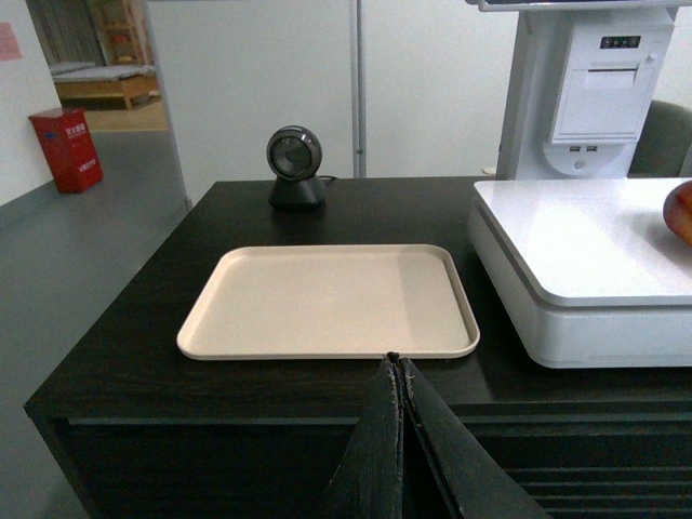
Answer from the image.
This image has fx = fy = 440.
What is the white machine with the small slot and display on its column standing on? The white machine is standing on a black table.
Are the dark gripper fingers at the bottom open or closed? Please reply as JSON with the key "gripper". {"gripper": "closed"}
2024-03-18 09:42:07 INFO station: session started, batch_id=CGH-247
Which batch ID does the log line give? CGH-247
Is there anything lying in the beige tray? No, it's empty.
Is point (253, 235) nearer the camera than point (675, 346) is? No
